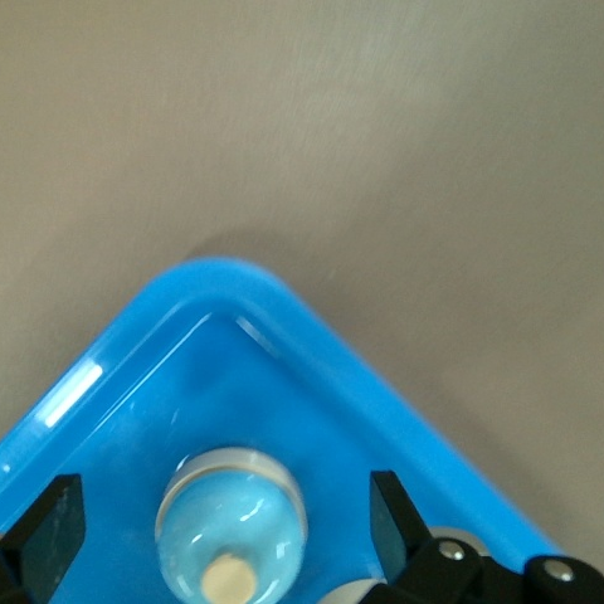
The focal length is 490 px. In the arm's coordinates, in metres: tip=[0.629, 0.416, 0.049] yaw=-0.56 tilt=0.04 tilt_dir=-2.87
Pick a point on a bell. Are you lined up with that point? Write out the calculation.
Bell: pixel (229, 529)
Spot straight below the gripper: (235, 427)
Offset right in the picture ~ 0.000 m
Offset up in the picture ~ -0.026 m
Picture right, in the arm's axes = (cos(yaw), sin(yaw)) = (cos(-0.56), sin(-0.56)) = (0.847, -0.531)
Picture up, in the arm's axes = (-sin(yaw), cos(yaw)) = (0.531, 0.847)
Move = offset right * picture right + offset up * picture up = 0.000 * (0.847, -0.531) + (-0.026) * (0.531, 0.847) = (-0.014, -0.022) m
New position = tip + move = (0.629, 0.416) + (-0.014, -0.022) = (0.615, 0.394) m
Length of the move = sqrt((-0.014)**2 + (-0.022)**2) = 0.026 m
Lined up (within 0.02 m)? 0.026 >= 0.02, so no
